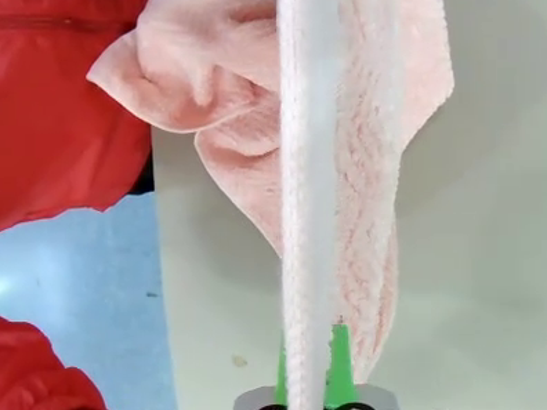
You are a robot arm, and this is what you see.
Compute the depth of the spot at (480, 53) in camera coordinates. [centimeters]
The camera is 42.4 centimeters from the spot at (480, 53).
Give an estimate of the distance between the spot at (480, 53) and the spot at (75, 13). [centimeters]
Somewhere around 38.9 centimeters.
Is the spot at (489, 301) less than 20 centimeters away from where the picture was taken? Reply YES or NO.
NO
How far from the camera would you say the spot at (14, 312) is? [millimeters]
The camera is 2150 millimeters from the spot at (14, 312).
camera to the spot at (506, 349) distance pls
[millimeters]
About 469 millimeters.
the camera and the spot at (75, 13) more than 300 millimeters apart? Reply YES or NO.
YES
